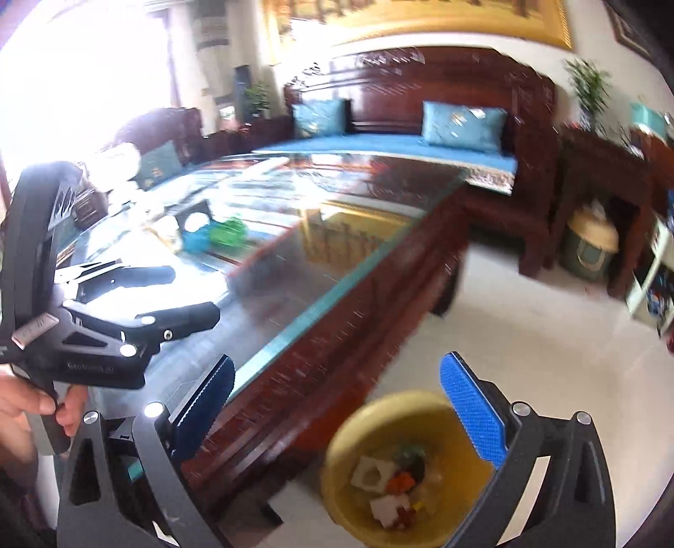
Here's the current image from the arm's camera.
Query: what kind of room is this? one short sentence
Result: It looks like a living room with dark carved wooden furniture.
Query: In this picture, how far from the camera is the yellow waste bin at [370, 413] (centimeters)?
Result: about 39.7 cm
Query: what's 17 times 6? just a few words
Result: It's 102
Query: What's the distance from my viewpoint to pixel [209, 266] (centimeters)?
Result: about 34.1 cm
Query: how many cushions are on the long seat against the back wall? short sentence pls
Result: There are two cushions on it.
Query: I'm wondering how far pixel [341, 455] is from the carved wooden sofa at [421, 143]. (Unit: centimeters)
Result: about 152.8 cm
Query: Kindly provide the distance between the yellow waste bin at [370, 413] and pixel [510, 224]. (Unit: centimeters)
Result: about 97.3 cm
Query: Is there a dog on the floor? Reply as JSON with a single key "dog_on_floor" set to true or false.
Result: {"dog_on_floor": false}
